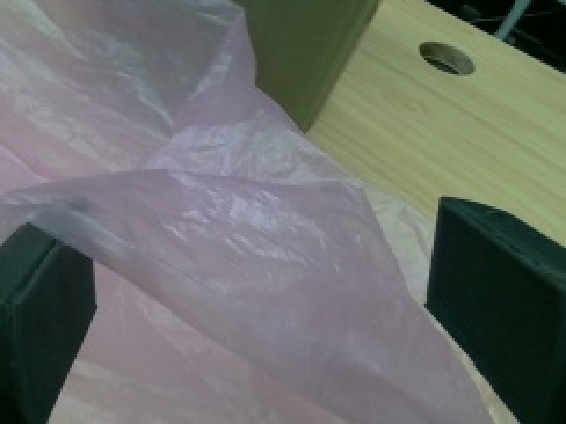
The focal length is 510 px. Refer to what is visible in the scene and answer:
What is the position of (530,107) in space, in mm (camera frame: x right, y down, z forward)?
(194, -84, 425)

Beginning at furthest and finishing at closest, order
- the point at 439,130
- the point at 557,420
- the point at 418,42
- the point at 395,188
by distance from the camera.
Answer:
the point at 418,42 → the point at 439,130 → the point at 395,188 → the point at 557,420

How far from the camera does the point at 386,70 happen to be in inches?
16.08

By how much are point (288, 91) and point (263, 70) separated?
0.026 meters

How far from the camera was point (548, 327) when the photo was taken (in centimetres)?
7.5

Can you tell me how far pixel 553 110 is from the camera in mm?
432

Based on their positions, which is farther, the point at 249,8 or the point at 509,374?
the point at 249,8

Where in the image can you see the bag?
(214,225)

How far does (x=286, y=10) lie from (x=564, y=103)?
31.4 centimetres

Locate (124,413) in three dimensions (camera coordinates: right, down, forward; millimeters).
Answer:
(-57, 73, 178)

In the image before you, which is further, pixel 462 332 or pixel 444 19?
pixel 444 19

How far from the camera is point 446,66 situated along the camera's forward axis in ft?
1.442

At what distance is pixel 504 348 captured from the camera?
3.34 inches

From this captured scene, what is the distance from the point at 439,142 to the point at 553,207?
8.0 cm

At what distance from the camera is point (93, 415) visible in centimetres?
17.8

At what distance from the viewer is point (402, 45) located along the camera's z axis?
1.456 ft

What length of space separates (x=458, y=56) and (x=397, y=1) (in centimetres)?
9.4

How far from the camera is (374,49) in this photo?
426 mm
